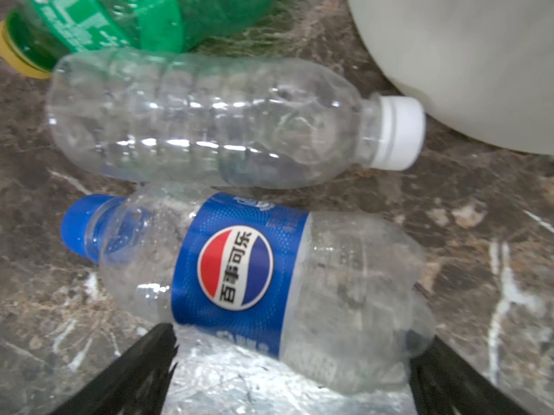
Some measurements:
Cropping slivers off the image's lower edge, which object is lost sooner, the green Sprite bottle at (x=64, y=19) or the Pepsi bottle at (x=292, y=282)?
the Pepsi bottle

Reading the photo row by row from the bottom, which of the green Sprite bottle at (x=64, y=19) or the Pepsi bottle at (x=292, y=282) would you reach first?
the Pepsi bottle

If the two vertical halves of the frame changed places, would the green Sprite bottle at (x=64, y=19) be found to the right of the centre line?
yes

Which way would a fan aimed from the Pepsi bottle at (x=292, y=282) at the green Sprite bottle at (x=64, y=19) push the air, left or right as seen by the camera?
left

